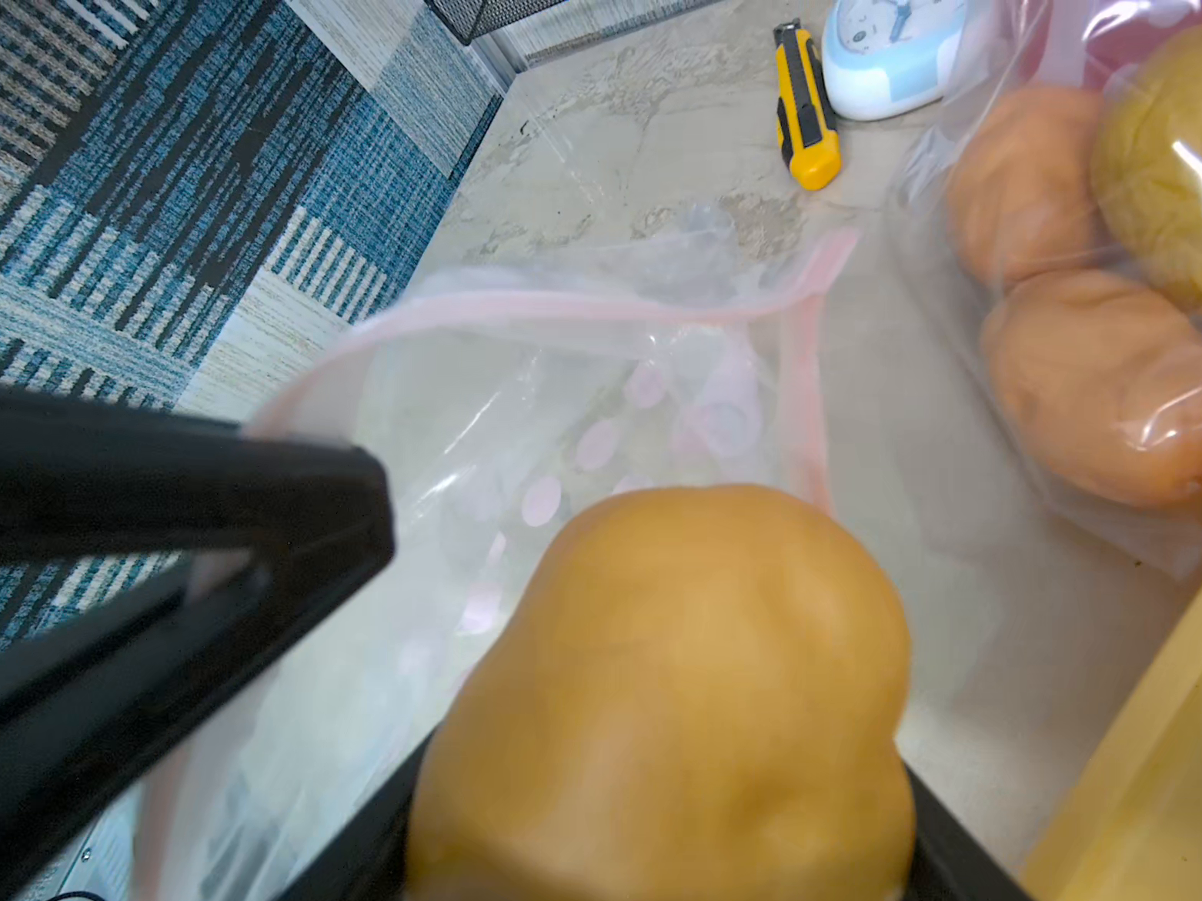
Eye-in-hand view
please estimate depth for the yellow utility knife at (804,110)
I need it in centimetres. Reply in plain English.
The yellow utility knife at (804,110) has a depth from the camera of 34.2 centimetres.
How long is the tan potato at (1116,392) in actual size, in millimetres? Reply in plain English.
The estimated length of the tan potato at (1116,392) is 89 millimetres.
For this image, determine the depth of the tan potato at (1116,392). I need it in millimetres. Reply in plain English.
The distance from the camera to the tan potato at (1116,392) is 165 millimetres.
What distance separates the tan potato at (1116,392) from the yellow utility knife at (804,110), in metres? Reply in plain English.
As the crow flies, the tan potato at (1116,392) to the yellow utility knife at (804,110) is 0.268 metres.
